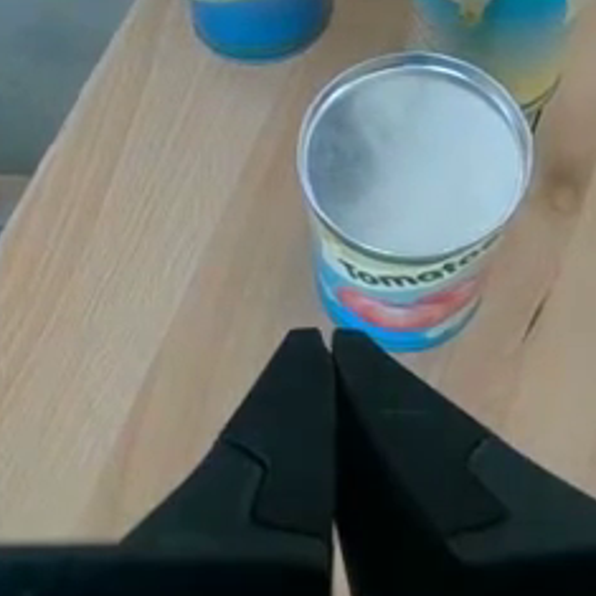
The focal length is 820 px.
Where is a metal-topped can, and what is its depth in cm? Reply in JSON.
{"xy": [412, 143], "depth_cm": 24.0}
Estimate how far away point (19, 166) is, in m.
1.468
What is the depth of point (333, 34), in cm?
37.0
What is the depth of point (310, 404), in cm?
7.8
